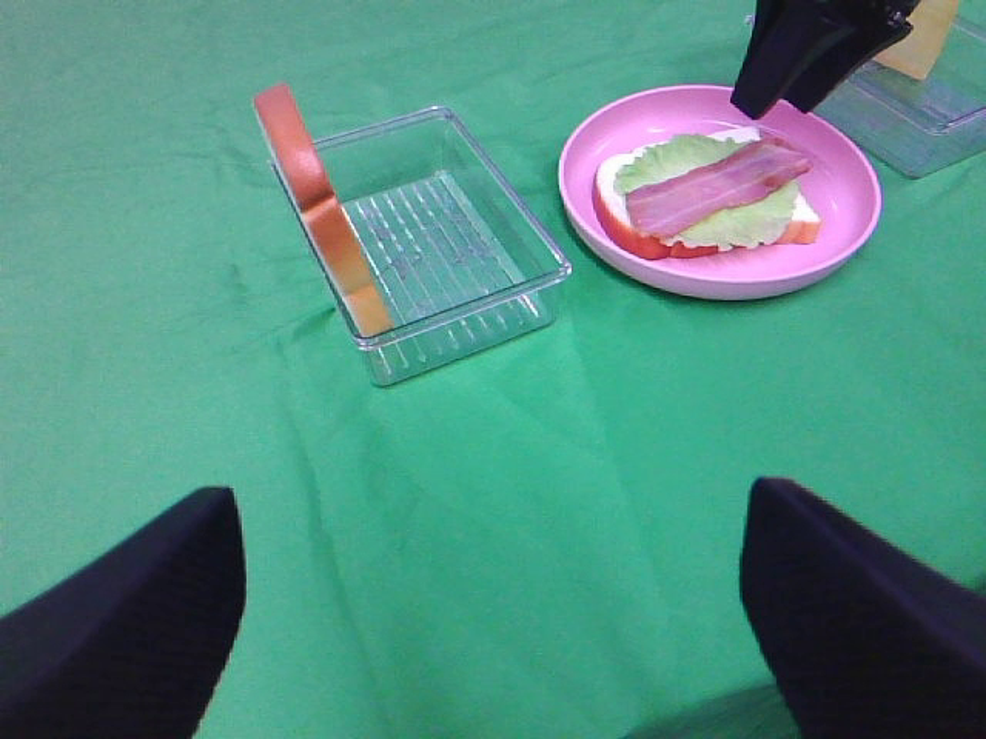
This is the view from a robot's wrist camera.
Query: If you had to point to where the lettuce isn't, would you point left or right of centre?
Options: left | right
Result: left
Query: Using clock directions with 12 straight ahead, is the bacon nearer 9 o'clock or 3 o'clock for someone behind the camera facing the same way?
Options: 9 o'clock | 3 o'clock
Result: 3 o'clock
